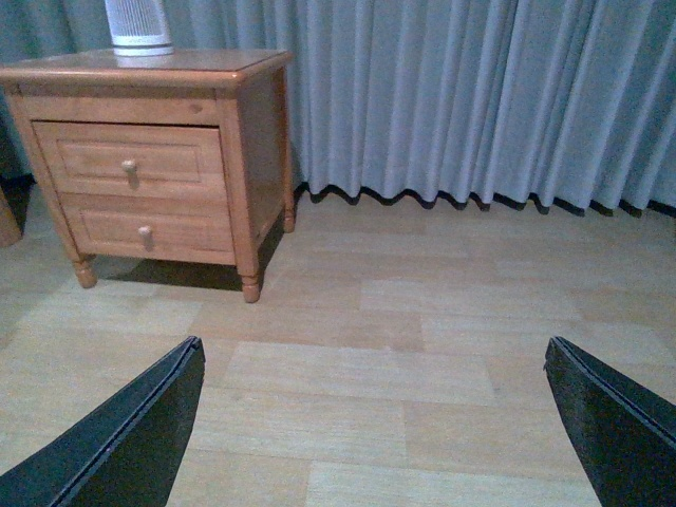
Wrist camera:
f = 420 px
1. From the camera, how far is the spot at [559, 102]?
1156 mm.
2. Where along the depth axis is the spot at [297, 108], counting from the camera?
Close to 1201 mm.
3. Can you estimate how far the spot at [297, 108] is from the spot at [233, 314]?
It's about 621 mm.
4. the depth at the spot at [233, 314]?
Around 951 mm.
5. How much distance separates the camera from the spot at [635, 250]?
Looks like 1220 mm.
